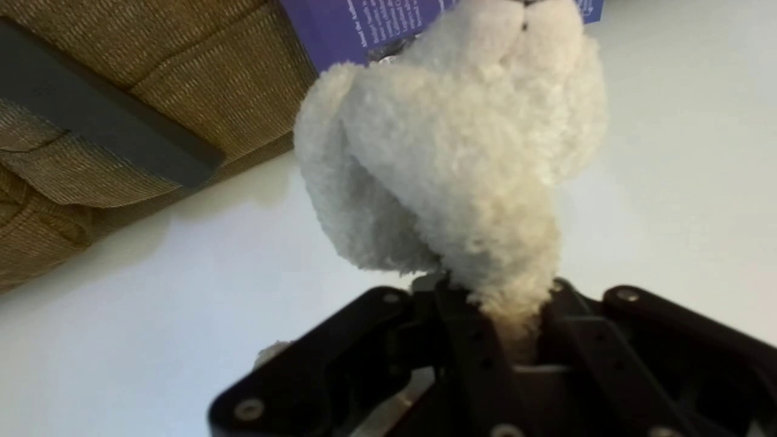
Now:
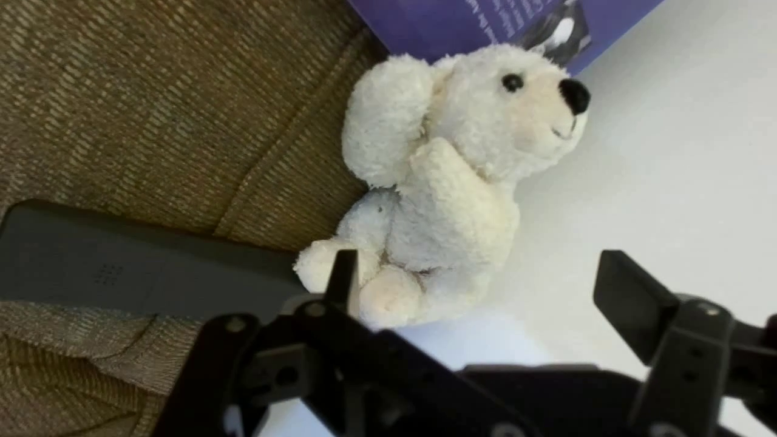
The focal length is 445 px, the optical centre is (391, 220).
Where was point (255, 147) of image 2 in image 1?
[180, 43]
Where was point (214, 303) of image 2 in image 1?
[114, 139]
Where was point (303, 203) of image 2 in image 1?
[203, 95]
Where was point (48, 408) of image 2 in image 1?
out of view
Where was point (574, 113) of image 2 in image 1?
moved
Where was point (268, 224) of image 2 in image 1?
[172, 100]
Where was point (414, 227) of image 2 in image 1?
moved
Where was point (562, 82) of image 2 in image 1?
moved
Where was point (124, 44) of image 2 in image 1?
out of view
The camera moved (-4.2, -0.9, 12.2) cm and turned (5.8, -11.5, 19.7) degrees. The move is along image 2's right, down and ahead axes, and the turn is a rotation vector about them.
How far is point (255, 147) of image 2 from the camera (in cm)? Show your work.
Match in image 1: (180, 43)
Lens distortion: small
Without the rotation = (180, 43) rotated by (-5.8, 11.5, -19.7) degrees = (249, 162)
Parallax in y = 162 - 147 = 15 px
Pixels from centre = 162 - 220 = -58 px
Depth = (focal length × move down - pixels from centre × move ahead) / parallax = (445 × (-0.9) - (-58) × 12.2) / 15 = (-400.5 - (-707.6)) / 15 = 307.1 / 15 = 20.5 cm
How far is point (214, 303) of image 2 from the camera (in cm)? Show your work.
Match in image 1: (114, 139)
Lens distortion: small
Without the rotation = (114, 139) rotated by (-5.8, 11.5, -19.7) degrees = (222, 263)
Parallax in y = 263 - 303 = -40 px
Pixels from centre = 263 - 220 = 43 px
Depth = (focal length × move down - pixels from centre × move ahead) / parallax = (445 × (-0.9) - 43 × 12.2) / (-40) = (-400.5 - 524.6) / (-40) = -925.1 / (-40) = 23.1 cm
